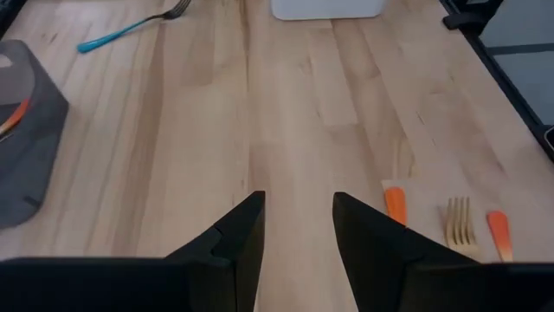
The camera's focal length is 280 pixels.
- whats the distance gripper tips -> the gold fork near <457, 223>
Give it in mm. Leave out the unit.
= 242
